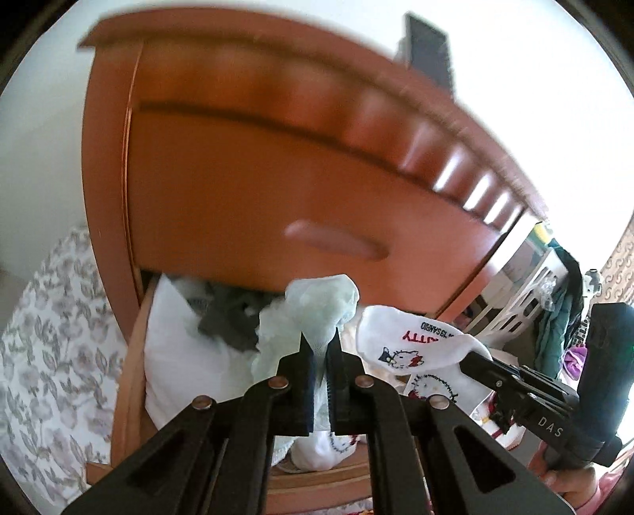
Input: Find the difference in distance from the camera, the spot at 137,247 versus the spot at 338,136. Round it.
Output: 3 cm
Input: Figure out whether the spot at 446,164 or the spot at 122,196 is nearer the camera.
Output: The spot at 122,196
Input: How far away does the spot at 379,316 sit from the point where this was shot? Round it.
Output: 18 cm
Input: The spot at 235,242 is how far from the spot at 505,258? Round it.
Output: 33 cm
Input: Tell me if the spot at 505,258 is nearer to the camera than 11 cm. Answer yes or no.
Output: No
